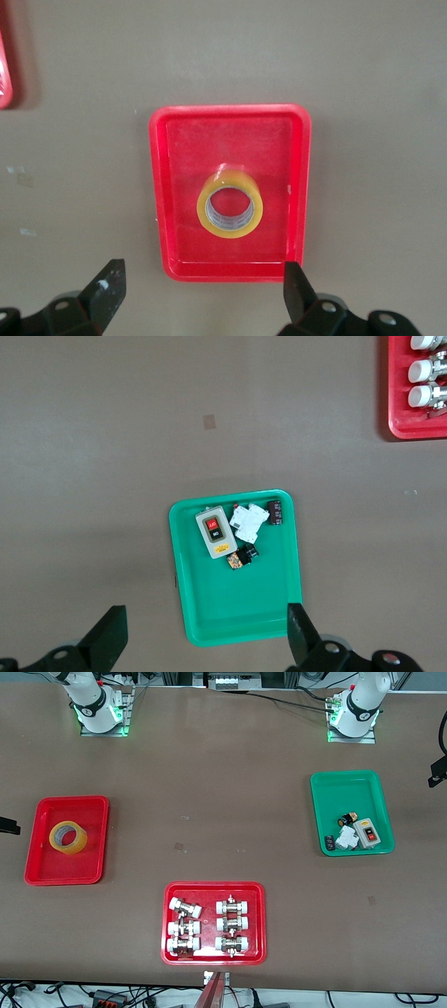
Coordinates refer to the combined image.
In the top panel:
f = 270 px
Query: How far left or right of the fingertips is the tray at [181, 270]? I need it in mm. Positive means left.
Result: 72
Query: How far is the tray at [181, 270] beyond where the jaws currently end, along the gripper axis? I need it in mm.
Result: 353
